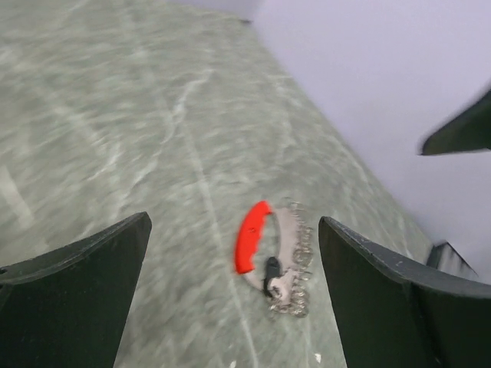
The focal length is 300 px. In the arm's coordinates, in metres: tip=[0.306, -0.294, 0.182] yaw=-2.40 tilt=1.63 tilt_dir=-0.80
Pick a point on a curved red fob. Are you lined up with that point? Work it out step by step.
Curved red fob: at (251, 228)
Spot straight below the gripper: (139, 320)
Gap right in the image ≈ 0.104 m
Gap up in the image ≈ 0.128 m
Image right, in the arm's axes = (cos(yaw), sin(yaw)) = (cos(-2.40), sin(-2.40)) = (-0.737, -0.675)
Image up, in the arm's axes = (-sin(yaw), cos(yaw)) = (0.675, -0.737)
Move = gap right × image right + gap up × image up = 0.104 × (-0.737, -0.675) + 0.128 × (0.675, -0.737) = (0.010, -0.165) m
Goal = tip + move = (0.306, -0.294) + (0.010, -0.165) = (0.316, -0.459) m
Distance to move = √(0.010² + (-0.165)²) = 0.165 m
Lined up (within 0.02 m)? 0.165 ≥ 0.02, so no
